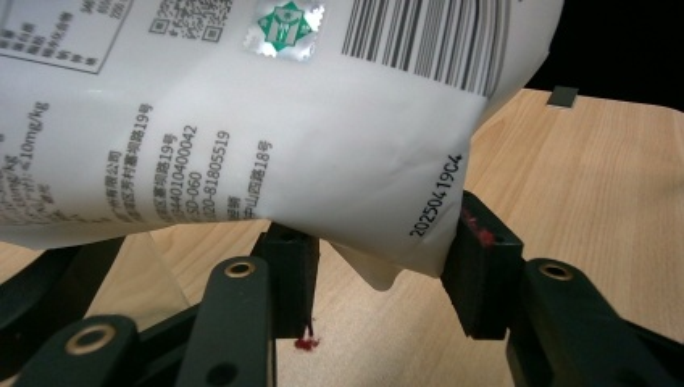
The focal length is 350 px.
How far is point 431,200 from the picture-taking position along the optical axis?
0.073m

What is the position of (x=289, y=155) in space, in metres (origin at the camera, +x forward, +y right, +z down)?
(0.071, -0.011, -0.008)

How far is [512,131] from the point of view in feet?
0.961

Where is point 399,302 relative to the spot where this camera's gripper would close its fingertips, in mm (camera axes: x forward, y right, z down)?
(55, 18, 45)

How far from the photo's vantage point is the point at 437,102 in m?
0.073

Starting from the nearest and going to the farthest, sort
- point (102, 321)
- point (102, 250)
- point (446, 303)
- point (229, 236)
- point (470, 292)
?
point (102, 321)
point (470, 292)
point (102, 250)
point (446, 303)
point (229, 236)

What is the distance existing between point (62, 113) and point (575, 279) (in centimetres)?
10.3

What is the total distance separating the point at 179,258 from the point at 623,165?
0.299 metres

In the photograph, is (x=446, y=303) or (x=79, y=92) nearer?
(x=79, y=92)

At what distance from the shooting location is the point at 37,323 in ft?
0.267

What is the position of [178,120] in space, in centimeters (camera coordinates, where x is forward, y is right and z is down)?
(6.8, -3.2, -1.4)

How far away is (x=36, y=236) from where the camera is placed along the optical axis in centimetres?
8.2

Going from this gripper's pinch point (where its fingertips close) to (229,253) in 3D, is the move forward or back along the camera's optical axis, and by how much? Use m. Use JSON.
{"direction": "forward", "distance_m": 0.092}

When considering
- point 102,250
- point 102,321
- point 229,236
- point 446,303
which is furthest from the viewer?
point 229,236

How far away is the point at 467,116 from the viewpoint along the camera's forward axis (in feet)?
0.241

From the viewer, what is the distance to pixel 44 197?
0.072m

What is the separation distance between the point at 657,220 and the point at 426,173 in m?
0.204

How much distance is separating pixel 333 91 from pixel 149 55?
3.8cm

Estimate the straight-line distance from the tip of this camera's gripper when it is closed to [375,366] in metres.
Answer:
0.072

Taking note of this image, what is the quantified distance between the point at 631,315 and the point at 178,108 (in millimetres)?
196

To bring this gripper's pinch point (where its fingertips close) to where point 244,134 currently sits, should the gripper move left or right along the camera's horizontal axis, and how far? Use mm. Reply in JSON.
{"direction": "left", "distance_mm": 29}

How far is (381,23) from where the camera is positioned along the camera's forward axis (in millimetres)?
71

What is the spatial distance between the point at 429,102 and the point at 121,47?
0.063m

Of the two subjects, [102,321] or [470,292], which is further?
[470,292]

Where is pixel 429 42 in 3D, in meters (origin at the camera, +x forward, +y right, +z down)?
(0.072, 0.018, -0.031)

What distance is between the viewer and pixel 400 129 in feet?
0.239

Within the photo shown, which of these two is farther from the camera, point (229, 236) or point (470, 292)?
point (229, 236)
